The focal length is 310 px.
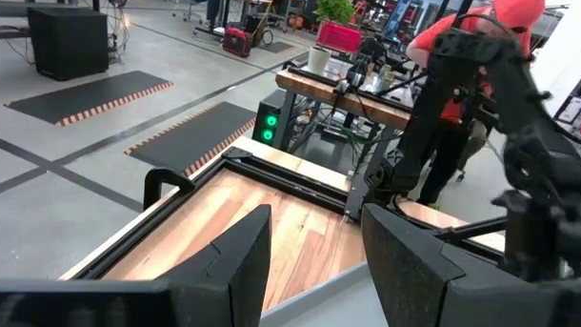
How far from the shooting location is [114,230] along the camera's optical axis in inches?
61.58

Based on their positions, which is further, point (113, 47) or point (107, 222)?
point (113, 47)

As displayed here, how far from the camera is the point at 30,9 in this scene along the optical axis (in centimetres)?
259.3

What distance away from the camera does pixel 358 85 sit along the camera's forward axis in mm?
1671

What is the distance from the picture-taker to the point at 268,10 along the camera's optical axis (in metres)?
5.351

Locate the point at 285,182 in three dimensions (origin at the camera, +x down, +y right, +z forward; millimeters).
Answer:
(46, -12, 738)

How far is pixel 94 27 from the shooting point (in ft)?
9.718

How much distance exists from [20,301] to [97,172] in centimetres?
222.2

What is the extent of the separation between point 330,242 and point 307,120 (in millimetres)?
2302

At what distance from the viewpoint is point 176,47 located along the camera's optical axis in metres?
4.795

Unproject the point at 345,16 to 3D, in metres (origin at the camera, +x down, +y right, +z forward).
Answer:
(-0.881, 0.329, 1.848)

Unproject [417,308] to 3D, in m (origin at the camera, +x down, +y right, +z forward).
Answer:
(0.033, 0.029, 0.070)

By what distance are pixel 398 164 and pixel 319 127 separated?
2.295 metres

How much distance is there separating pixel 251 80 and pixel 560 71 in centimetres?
428.3

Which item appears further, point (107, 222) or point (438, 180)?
point (438, 180)

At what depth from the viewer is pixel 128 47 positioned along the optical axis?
4.177 meters

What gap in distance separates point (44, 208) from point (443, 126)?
2161 mm

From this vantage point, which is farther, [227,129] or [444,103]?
[227,129]

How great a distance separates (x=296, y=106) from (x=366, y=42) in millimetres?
571

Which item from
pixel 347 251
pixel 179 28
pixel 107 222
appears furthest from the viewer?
pixel 179 28

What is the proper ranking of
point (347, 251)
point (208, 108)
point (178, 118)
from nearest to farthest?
point (347, 251)
point (178, 118)
point (208, 108)

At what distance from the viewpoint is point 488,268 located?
6.3 centimetres

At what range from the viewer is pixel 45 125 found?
7.195 feet
